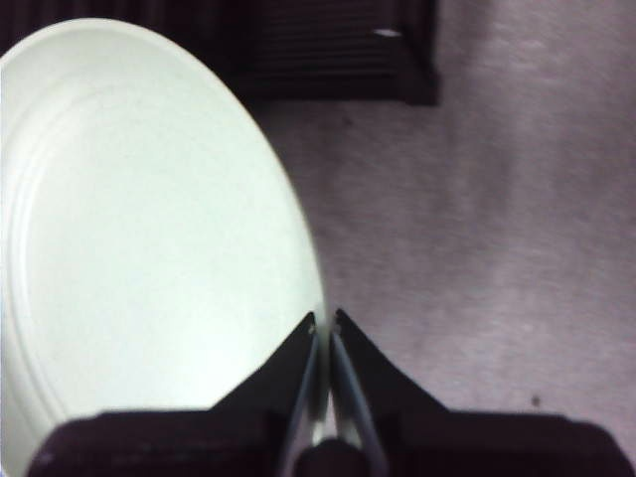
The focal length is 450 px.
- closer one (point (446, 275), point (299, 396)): Point (299, 396)
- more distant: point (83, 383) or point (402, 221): Point (402, 221)
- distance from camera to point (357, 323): 24.7 cm
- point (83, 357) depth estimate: 19.0 cm
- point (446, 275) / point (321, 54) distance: 14.0 cm
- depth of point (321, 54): 25.1 cm
